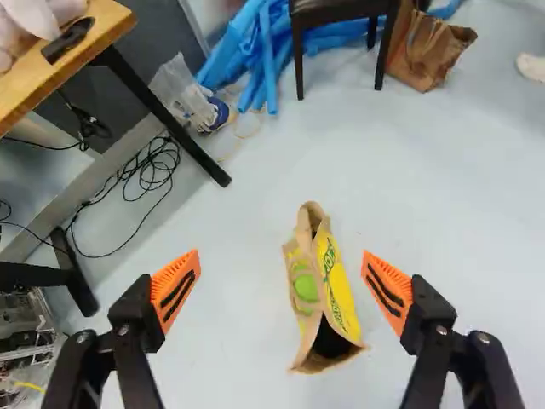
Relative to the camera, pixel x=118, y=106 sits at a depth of 41 in.
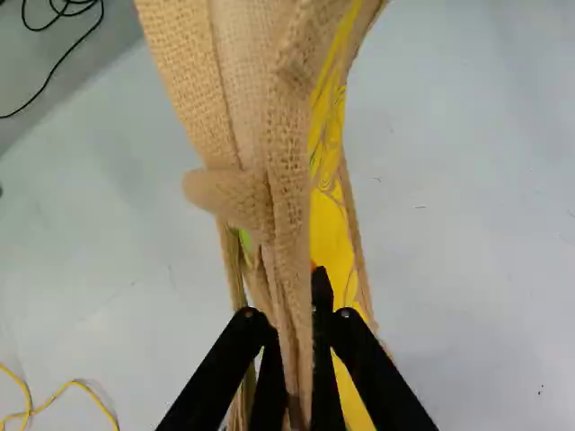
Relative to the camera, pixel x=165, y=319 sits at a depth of 28 in.
